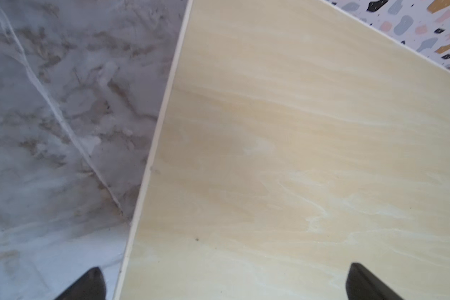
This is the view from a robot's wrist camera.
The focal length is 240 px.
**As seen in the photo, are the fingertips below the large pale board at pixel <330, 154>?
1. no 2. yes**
2.

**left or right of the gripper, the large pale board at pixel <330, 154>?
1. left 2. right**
2.

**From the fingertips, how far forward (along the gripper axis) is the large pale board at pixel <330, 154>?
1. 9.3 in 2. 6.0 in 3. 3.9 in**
3.

